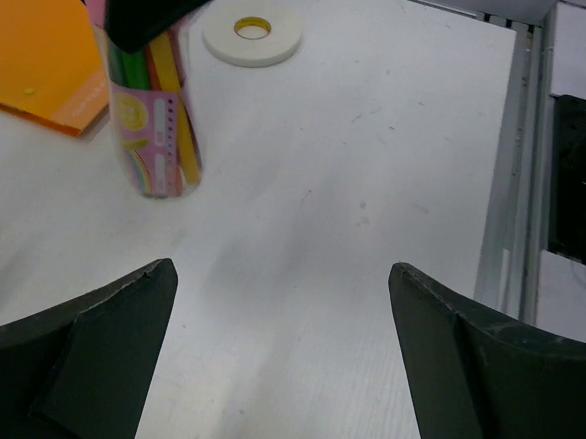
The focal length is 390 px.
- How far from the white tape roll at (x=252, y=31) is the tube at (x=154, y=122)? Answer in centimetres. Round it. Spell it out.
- Thirty-one centimetres.
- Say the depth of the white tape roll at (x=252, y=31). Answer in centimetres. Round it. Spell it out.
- Forty-six centimetres.
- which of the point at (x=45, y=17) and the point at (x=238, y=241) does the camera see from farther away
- The point at (x=45, y=17).
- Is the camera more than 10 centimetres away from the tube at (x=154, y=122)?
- Yes.
